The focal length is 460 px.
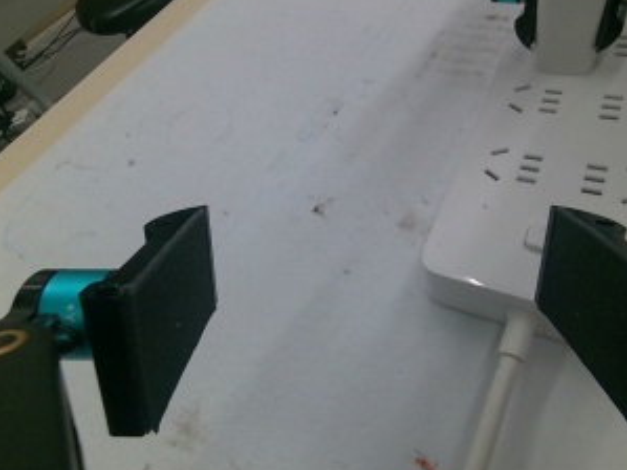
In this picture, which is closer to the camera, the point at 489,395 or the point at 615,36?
the point at 489,395

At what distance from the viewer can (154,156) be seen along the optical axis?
32.2 centimetres

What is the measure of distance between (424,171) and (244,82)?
164 mm

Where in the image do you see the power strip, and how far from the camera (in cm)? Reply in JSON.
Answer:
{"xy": [584, 156], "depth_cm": 18.6}

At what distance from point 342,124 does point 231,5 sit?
206 mm

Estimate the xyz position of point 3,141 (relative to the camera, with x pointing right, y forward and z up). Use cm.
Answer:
(-107.6, 162.1, 32.5)

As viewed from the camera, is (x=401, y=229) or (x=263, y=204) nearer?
(x=401, y=229)

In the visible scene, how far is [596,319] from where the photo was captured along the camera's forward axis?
0.09 metres

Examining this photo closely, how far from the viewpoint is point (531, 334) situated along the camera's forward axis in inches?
6.68

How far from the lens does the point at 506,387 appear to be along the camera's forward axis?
6.37 inches

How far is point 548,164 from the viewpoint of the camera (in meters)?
0.19

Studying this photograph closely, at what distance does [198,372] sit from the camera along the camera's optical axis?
0.724 feet

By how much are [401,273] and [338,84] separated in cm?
15.1

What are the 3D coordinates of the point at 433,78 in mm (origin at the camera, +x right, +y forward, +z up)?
(75, 281, 98)

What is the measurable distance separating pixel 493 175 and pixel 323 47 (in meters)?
0.19

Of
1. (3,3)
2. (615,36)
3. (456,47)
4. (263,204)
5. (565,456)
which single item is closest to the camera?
(565,456)

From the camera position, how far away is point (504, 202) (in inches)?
7.32

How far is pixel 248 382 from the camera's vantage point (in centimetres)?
21.0
